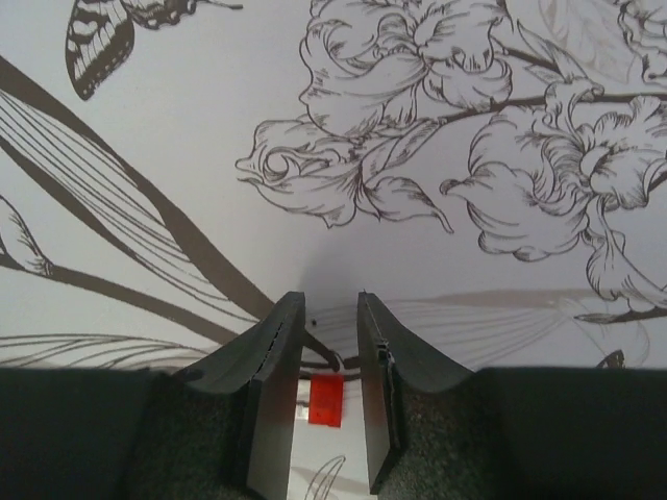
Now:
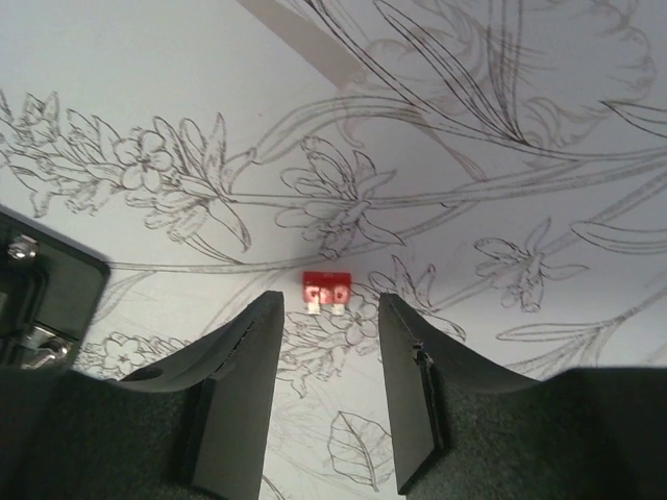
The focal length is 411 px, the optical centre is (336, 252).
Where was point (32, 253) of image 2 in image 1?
out of view
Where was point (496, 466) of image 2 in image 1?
on the gripper
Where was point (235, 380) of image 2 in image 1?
on the gripper
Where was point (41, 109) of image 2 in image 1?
out of view
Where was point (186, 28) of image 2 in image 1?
out of view
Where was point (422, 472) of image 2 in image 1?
on the gripper
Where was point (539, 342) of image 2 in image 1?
out of view
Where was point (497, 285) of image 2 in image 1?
out of view
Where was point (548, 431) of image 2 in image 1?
on the gripper
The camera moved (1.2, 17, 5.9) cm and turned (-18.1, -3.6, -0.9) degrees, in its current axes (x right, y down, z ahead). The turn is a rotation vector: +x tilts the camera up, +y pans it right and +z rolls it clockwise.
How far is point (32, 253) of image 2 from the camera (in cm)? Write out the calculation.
In image 1: out of view, so can't triangulate
Depth by eye ≈ 15.3 cm
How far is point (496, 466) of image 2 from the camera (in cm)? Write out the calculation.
In image 1: it moves with the camera, so can't triangulate
Depth by eye ≈ 5.5 cm
